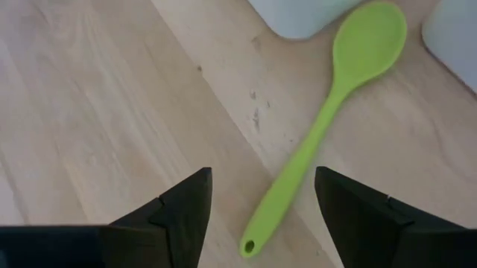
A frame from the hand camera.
The gripper needs to line up with the green spoon at (x=327, y=118); what side-to-side move does that take? -> 2.0 inches to the right to line up with the green spoon at (x=327, y=118).
How far to go forward till I'm level with the green spoon at (x=327, y=118)? -> Close to 2.6 inches.
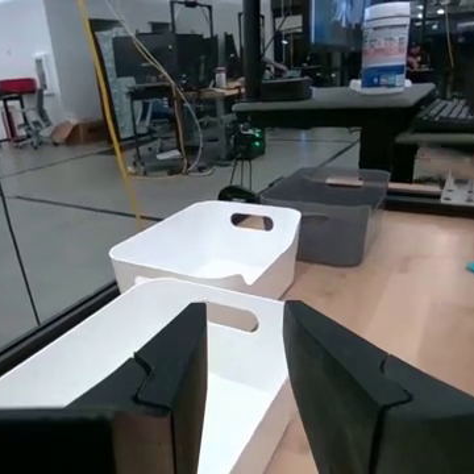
The gripper needs to line up with the white tray at (x=133, y=327); what side-to-side move does that take? -> 2.5 inches to the left to line up with the white tray at (x=133, y=327).
How far to go forward till I'm level with the white tray at (x=133, y=327)? -> Close to 7.6 inches.
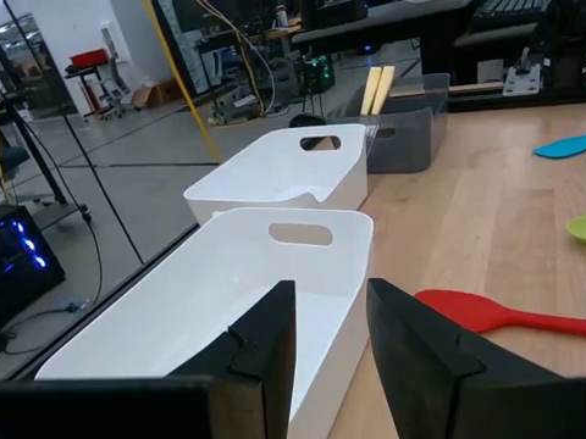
The gripper needs to line up with the red spatula at (x=532, y=320); what side-to-side move does that take? -> 5.8 inches to the right to line up with the red spatula at (x=532, y=320).
How far to go forward till I'm level with the red spatula at (x=532, y=320)? -> Close to 4.9 inches.
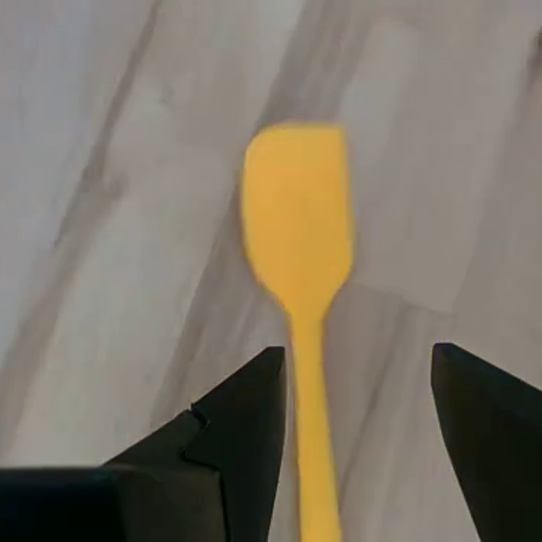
The gripper needs to line up with the yellow spatula at (x=300, y=240); what side-to-side move does that take? -> 0.6 inches to the left to line up with the yellow spatula at (x=300, y=240).
How far to go forward till I'm level with the yellow spatula at (x=300, y=240)? -> Close to 2.6 inches.
